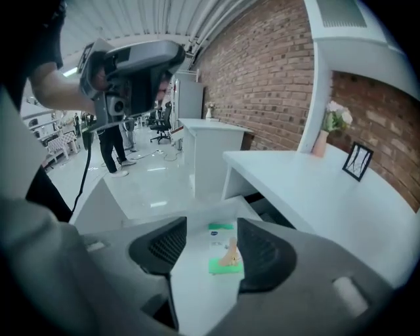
### Would the spot at <255, 98> be more than 130 cm from the camera in this shot? Yes or no?
No

### Would the spot at <237, 206> be more than 20 cm from the camera in this shot? Yes or no?
Yes

### Would the spot at <224, 222> be more than 50 cm from the camera in this shot? Yes or no?
No

### Would the spot at <196, 94> be more than 400 cm from the camera in this shot? Yes or no?
No

### Would the spot at <144, 88> be more than 20 cm from the camera in this shot? Yes or no?
No

### Would the spot at <150, 188> be more than 200 cm from the camera in this shot? Yes or no?
No

